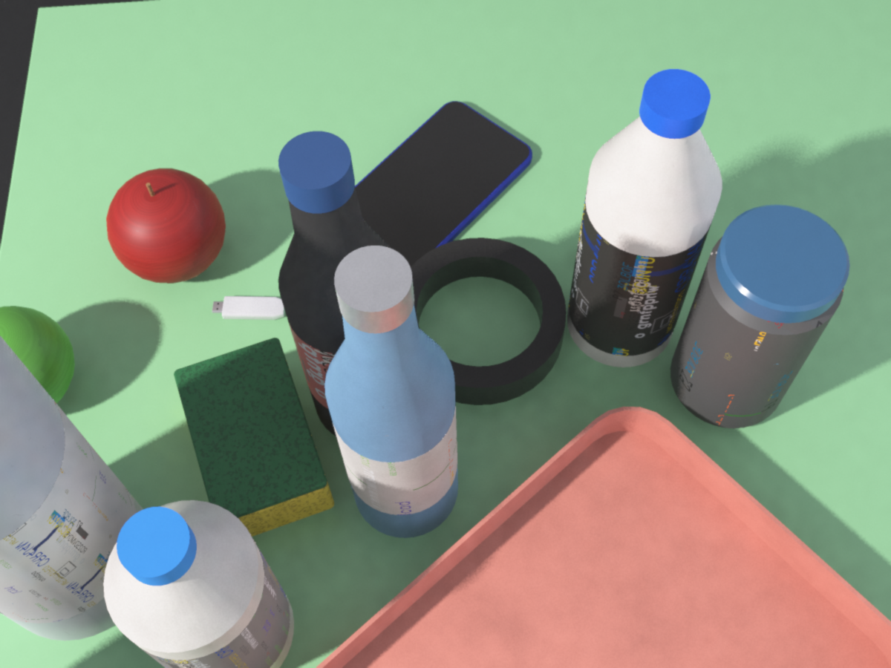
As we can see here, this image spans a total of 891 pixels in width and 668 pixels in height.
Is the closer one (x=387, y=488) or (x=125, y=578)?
(x=125, y=578)

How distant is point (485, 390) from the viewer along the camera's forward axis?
0.618m

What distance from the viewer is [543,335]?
2.067ft

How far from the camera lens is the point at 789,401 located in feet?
2.075

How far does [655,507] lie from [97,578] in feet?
0.987

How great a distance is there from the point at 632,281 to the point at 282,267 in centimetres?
18.3

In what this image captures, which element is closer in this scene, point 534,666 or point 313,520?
point 534,666

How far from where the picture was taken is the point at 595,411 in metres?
0.632

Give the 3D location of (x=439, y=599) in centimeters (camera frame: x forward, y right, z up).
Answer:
(57.8, -0.3, -14.4)

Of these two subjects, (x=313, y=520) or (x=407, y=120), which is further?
(x=407, y=120)

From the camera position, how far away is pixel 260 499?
1.862ft

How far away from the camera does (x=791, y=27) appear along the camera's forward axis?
2.538 ft

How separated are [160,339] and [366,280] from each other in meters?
0.294

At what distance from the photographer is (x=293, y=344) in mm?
658

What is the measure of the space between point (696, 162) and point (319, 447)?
0.272 metres

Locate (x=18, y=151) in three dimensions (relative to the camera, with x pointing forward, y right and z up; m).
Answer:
(0.735, -0.295, 0.127)

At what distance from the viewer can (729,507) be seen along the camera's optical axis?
0.596m
